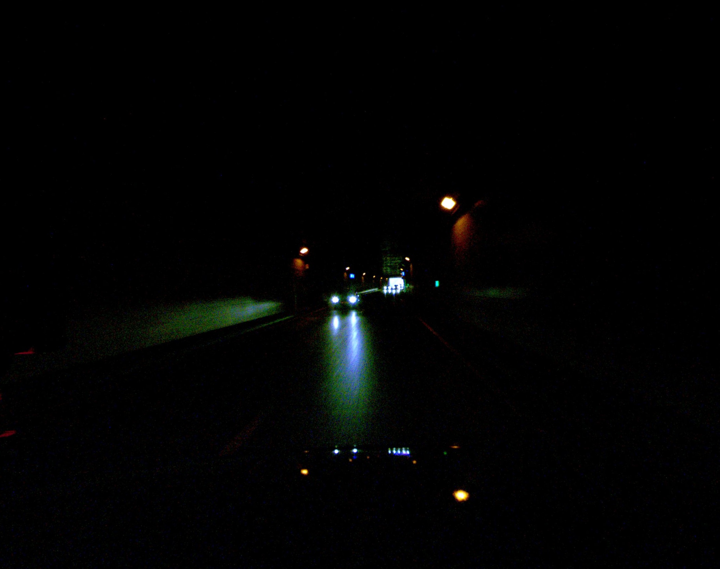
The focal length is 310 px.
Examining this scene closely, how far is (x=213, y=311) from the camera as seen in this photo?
37.7 ft

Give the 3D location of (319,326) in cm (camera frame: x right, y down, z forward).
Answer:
(-169, 182, 1354)

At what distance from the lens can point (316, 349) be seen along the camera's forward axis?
8648 millimetres

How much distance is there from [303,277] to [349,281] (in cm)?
2543

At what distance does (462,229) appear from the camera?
10276 millimetres

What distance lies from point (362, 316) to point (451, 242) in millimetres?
6924

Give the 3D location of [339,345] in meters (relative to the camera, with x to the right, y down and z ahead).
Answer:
(-0.58, 1.78, 9.11)

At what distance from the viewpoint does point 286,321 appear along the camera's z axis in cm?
1614

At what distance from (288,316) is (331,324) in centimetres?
349

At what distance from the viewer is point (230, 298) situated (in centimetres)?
1270

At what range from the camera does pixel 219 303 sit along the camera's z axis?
38.9 feet

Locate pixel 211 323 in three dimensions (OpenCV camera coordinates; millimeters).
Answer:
(-5160, 1356, 11282)

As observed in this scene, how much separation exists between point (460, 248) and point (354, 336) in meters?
4.78

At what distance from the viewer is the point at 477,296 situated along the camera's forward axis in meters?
8.90

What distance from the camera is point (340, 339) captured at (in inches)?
401

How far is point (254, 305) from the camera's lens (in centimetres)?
1490

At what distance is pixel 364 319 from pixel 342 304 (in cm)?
683
